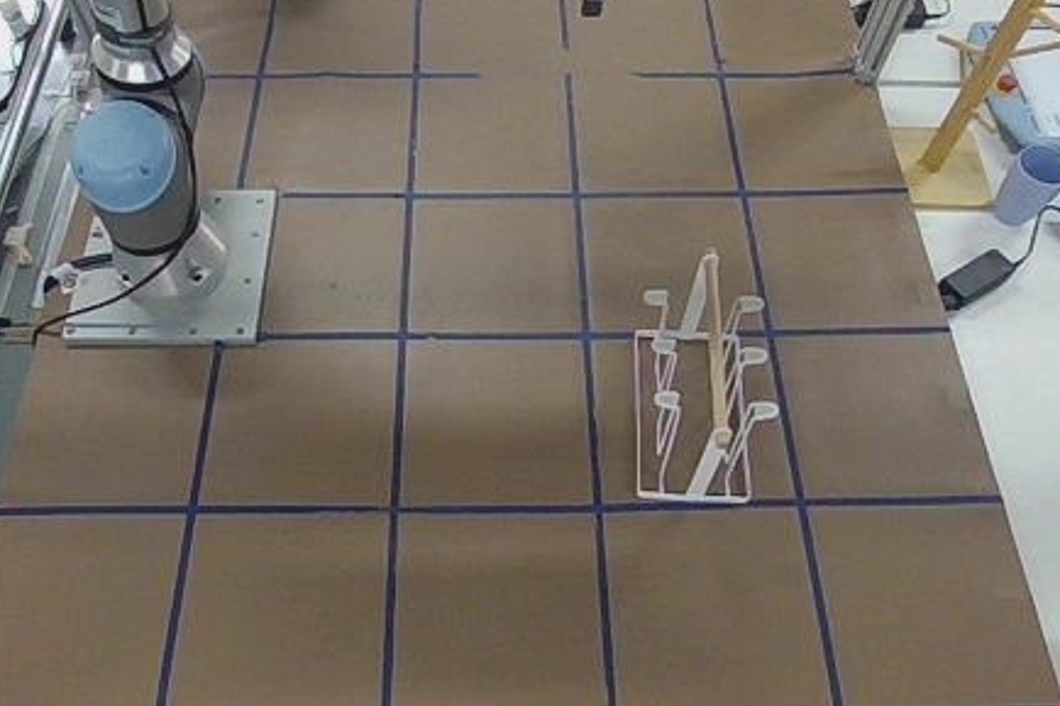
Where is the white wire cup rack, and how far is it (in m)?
(694, 418), 1.114 m
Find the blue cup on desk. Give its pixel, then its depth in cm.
(1039, 172), 130.5 cm
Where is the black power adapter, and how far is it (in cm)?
(990, 267), 130.1 cm
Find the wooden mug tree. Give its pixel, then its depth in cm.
(943, 164), 140.0 cm
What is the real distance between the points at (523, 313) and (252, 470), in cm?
39.9
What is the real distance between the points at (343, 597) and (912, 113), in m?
1.19
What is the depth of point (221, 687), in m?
0.96
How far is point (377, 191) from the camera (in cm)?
130.3
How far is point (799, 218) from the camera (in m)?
1.27
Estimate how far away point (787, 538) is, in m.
1.04
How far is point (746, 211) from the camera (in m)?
1.28
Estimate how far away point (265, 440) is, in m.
1.11
